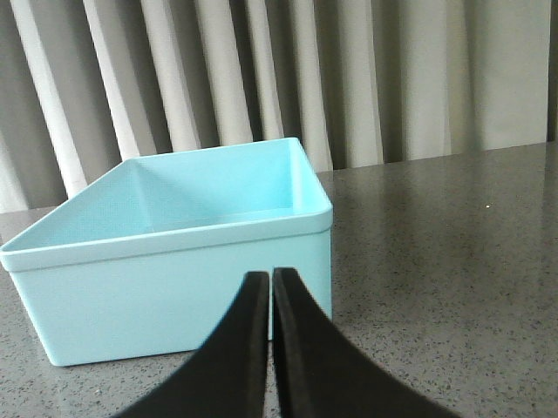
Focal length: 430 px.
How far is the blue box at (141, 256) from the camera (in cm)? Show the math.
True span ~ 22.2 cm
Endpoints: (9, 273), (330, 232)
Apparent span = sqrt((330 - 9)**2 + (273 - 232)**2) = 324 px
Depth = focal length * true span / apparent span = 430 * 22.2 / 324 = 29.5 cm
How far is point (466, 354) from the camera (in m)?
0.290
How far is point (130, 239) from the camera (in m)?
0.289
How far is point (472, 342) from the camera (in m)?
0.300
